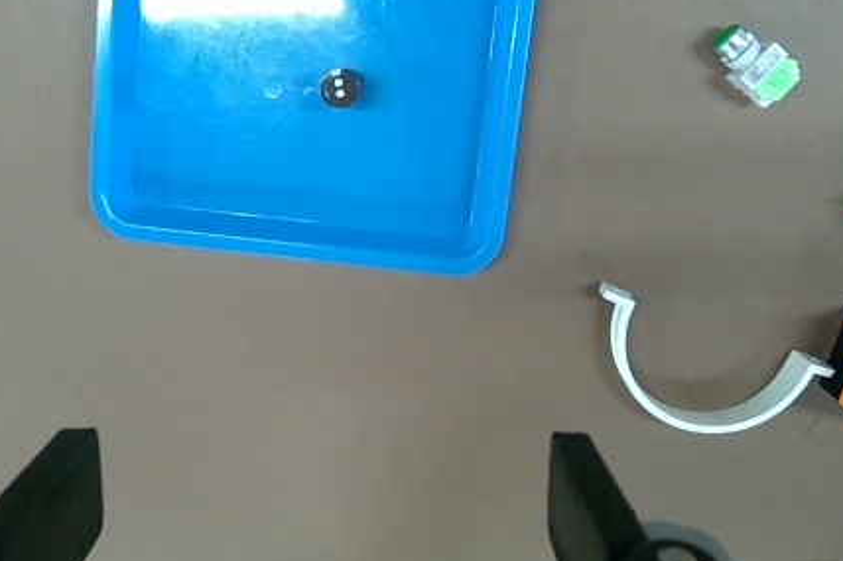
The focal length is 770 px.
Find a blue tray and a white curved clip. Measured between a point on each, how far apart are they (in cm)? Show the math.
Blue tray: at (233, 10), depth ≈ 61.0 cm
White curved clip: at (802, 367), depth ≈ 61.9 cm
Offset in the image plane ≈ 54.5 cm
Depth offset = 61.9 − 61.0 = 0.9 cm
Straight-line distance = √(offset in the image plane² + depth offset²) = √(54.5² + 0.9²) = 54.5 cm
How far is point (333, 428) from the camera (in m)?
0.666
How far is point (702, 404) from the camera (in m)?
0.647
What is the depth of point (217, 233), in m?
0.618
